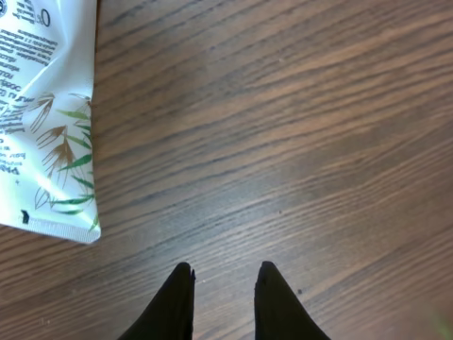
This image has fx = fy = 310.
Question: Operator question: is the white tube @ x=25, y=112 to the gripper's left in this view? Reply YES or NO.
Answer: YES

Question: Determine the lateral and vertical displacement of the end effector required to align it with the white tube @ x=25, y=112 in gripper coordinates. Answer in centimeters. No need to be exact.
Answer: left 8 centimeters, then up 4 centimeters

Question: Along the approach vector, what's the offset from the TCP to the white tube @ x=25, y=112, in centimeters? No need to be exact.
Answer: roughly 5 centimeters

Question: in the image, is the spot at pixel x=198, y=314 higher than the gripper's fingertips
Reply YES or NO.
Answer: NO

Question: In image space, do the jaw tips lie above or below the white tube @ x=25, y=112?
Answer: below

